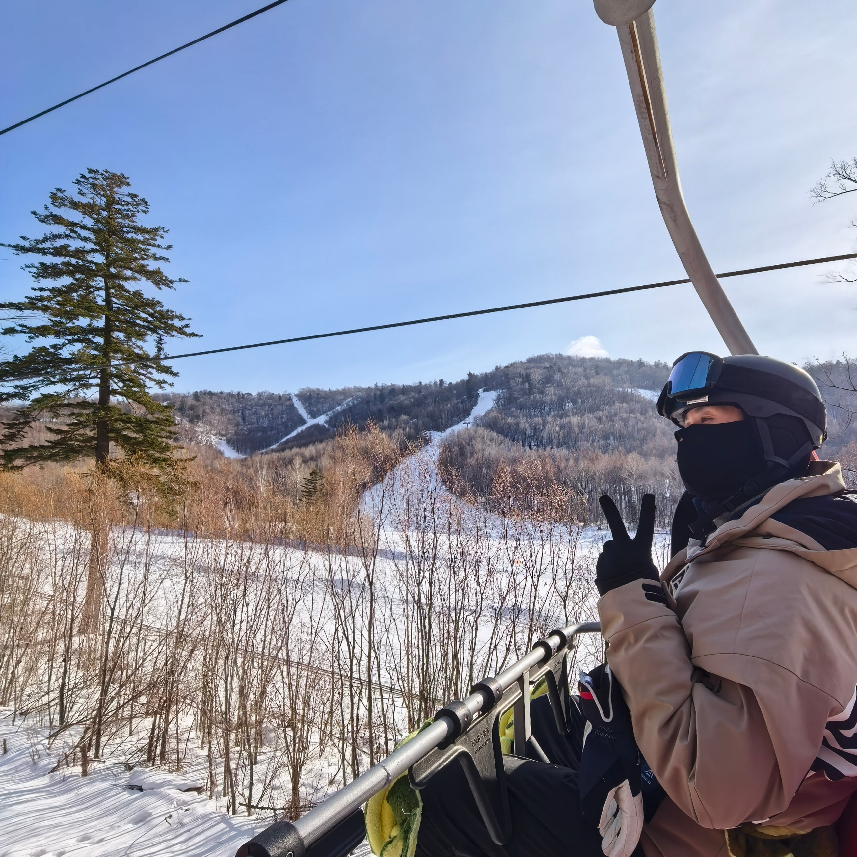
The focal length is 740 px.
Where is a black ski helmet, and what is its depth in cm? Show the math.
Position in the image: (744, 389)
Edges: (668, 378), (824, 404)
Span in pixels = sqrt((824 - 668)**2 + (404 - 378)**2) = 158 px
Actual span ~ 27.3 cm
Distance = focal length * actual span / span in pixels = 740 * 27.3 / 158 = 127.9 cm
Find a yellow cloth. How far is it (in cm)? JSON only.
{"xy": [395, 816], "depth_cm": 107.8}
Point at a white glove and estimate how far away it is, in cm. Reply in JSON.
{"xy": [620, 823], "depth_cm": 103.3}
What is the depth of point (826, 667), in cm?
86.8
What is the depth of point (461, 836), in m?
1.177
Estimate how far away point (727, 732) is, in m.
0.871
